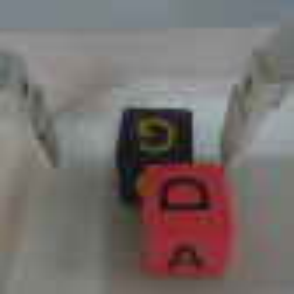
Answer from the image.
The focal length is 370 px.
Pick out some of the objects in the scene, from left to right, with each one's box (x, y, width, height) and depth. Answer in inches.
- white plastic tray: [7, 91, 287, 203]; 7.0 in
- dark purple cube: [116, 108, 76, 95]; 6.8 in
- red letter cube: [144, 164, 90, 112]; 5.7 in

